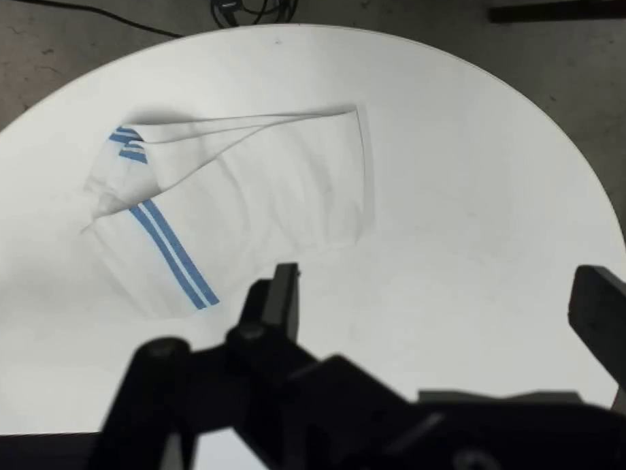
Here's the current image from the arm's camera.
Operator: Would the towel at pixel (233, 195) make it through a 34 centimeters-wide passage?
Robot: Yes
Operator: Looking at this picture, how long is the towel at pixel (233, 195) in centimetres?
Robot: ~28.0 centimeters
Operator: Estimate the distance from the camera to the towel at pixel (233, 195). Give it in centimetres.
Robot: ~50.7 centimeters
